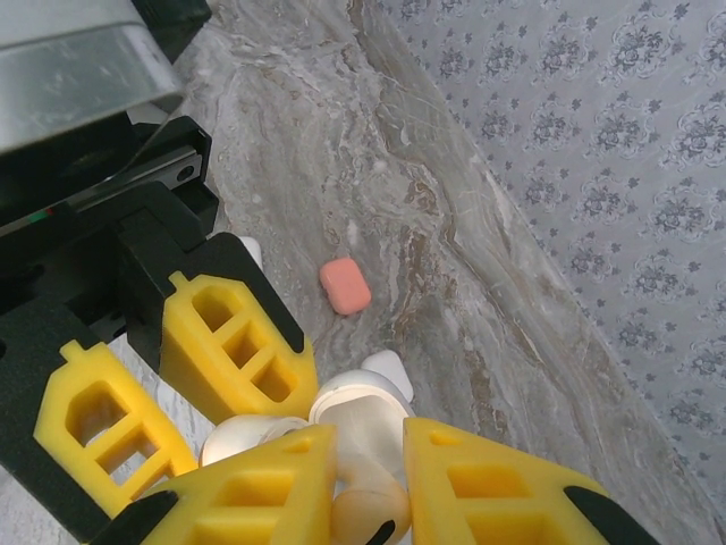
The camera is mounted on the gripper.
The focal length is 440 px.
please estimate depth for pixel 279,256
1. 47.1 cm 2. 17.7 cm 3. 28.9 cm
1
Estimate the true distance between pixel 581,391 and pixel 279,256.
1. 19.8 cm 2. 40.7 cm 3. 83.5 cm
2
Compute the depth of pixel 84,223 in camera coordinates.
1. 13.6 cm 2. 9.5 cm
2
